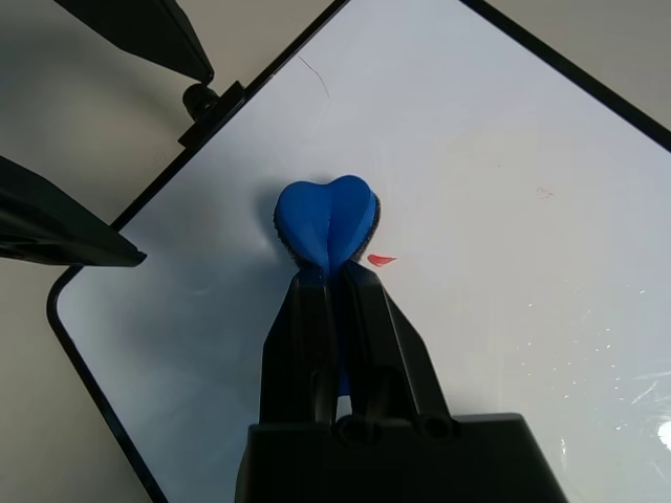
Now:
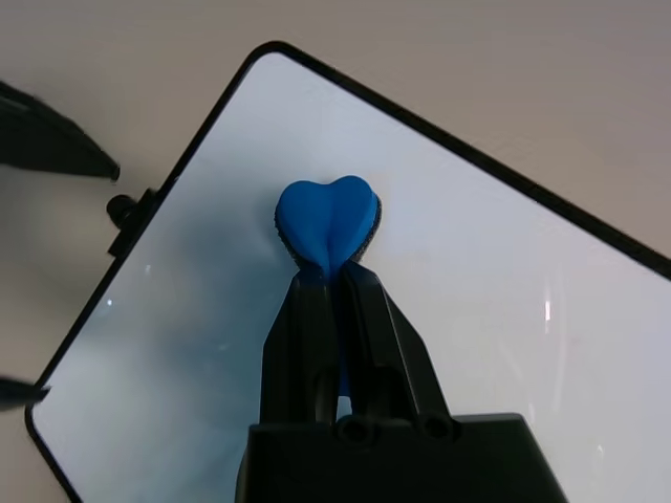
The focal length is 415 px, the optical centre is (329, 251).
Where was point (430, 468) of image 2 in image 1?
on the gripper
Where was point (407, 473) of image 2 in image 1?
on the gripper
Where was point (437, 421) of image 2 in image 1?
on the gripper
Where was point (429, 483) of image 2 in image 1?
on the gripper
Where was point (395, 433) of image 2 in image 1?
on the gripper
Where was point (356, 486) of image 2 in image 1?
on the gripper
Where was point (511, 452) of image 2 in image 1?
on the gripper
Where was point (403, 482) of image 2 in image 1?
on the gripper
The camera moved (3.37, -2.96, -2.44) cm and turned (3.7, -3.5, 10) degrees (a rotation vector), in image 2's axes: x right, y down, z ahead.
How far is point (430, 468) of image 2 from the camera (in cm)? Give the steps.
Match in image 1: it moves with the camera, so can't triangulate
Depth ≈ 6.0 cm
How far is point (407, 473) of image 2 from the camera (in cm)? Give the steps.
Match in image 1: it moves with the camera, so can't triangulate
Depth ≈ 6.0 cm
